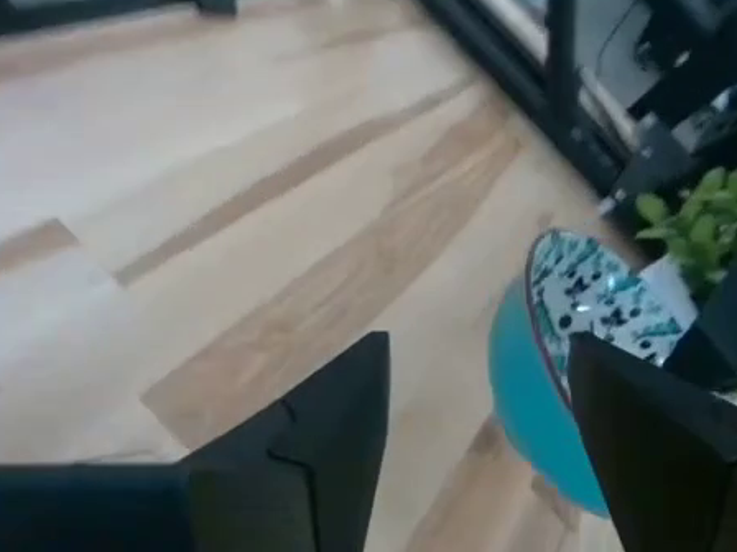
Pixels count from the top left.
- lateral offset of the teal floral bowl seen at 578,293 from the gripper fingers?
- right: 59 mm
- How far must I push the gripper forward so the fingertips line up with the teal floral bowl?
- 132 mm
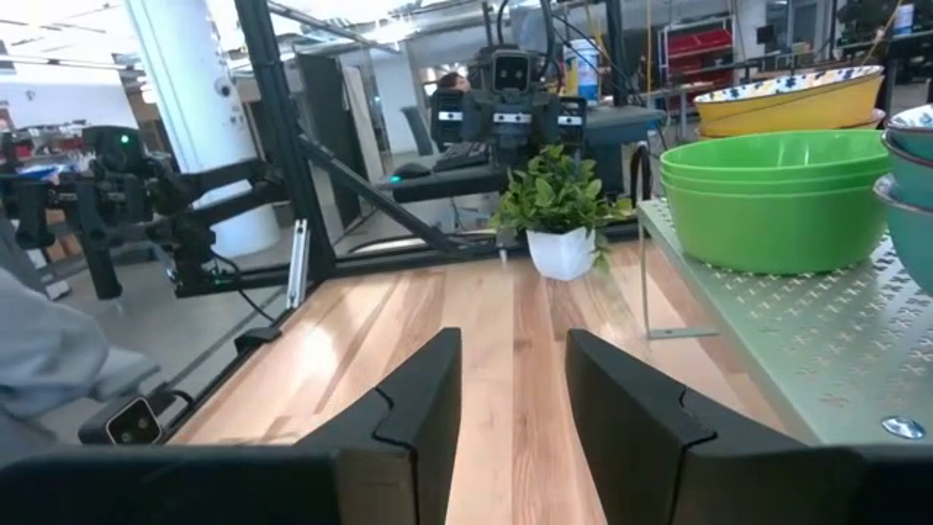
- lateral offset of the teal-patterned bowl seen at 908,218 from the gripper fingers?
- right: 136 mm
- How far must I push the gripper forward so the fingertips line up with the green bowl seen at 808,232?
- 122 mm
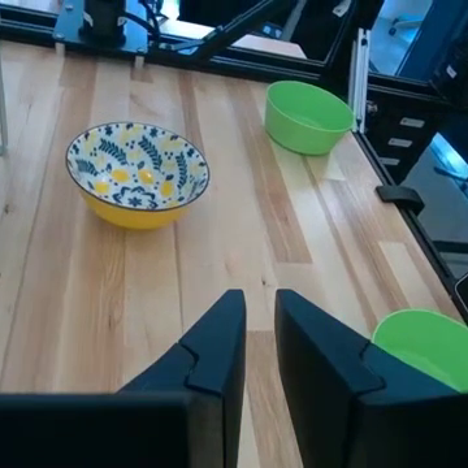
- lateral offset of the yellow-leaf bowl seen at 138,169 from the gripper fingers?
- left: 95 mm
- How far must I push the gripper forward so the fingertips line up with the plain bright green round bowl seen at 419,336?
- 197 mm
